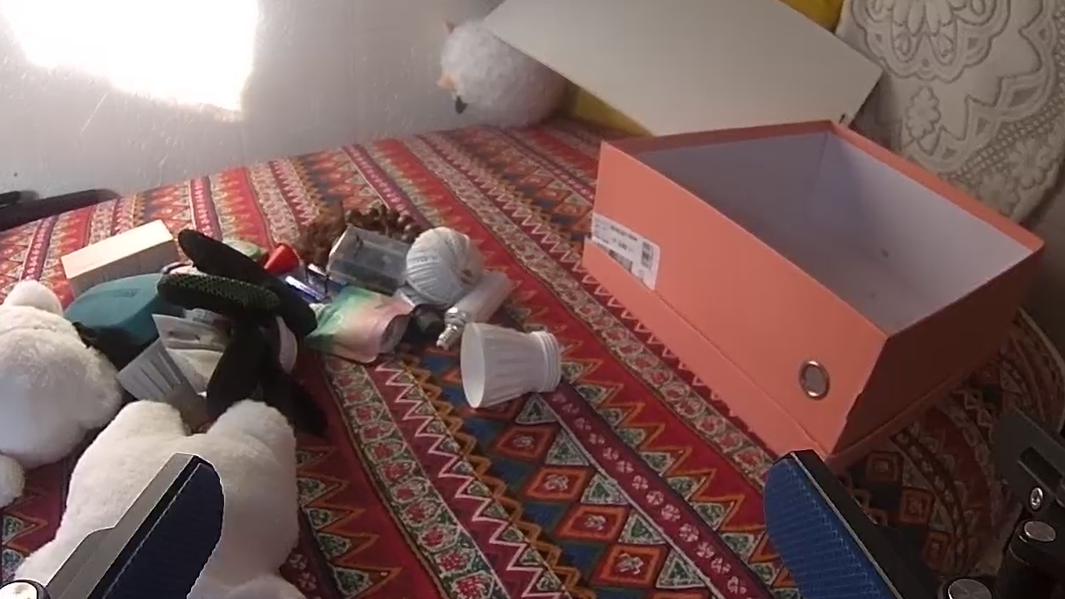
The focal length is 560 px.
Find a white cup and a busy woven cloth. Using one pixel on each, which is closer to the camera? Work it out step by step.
White cup: at (505, 365), depth ~ 40.8 cm
Busy woven cloth: at (553, 597), depth ~ 27.8 cm
Depths: 27.8 < 40.8
Answer: busy woven cloth
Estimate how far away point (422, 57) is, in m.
0.91
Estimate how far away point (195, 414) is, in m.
0.34
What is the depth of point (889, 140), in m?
0.68
